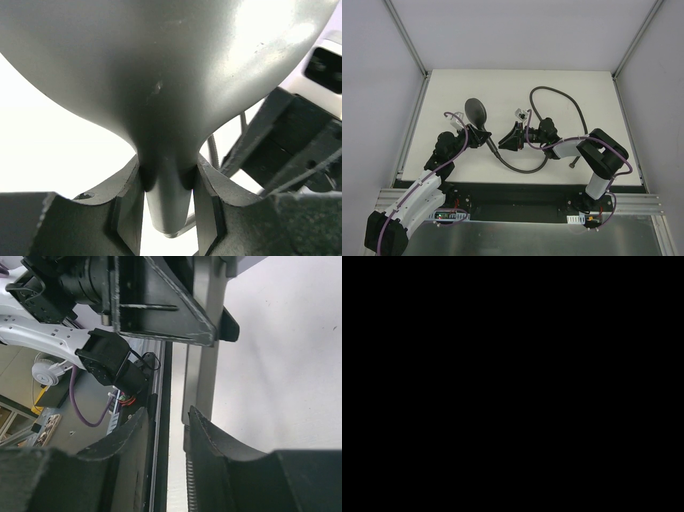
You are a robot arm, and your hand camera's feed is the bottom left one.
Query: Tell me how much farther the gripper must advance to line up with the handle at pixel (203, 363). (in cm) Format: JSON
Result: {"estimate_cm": 3.5}
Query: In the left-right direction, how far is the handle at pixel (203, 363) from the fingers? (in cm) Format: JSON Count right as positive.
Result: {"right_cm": 2.6}
